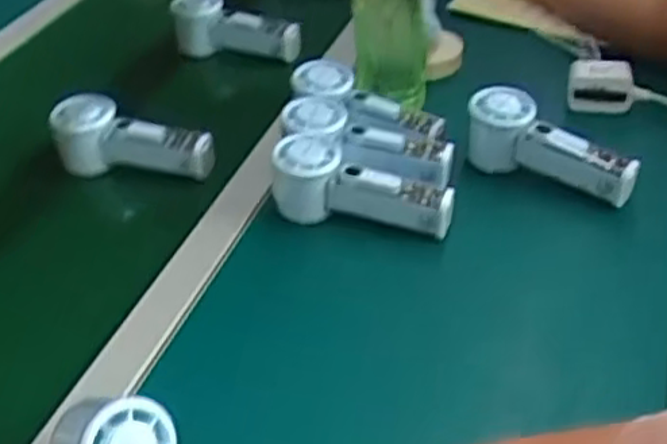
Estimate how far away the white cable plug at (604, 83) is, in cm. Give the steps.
Edge pixels: (567, 86), (634, 86)
Actual size ≈ 6.4 cm
Apparent size = 634 - 567 = 67 px
Focal length ≈ 850 px
Depth = focal length × actual size / apparent size = 850 × 6.4 / 67 = 81.2 cm
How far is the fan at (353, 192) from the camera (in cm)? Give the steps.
Edge pixels: (272, 176), (455, 195)
Actual size ≈ 15.3 cm
Apparent size = √((455 - 272)² + (195 - 176)²) = 184 px
Depth = focal length × actual size / apparent size = 850 × 15.3 / 184 = 70.7 cm
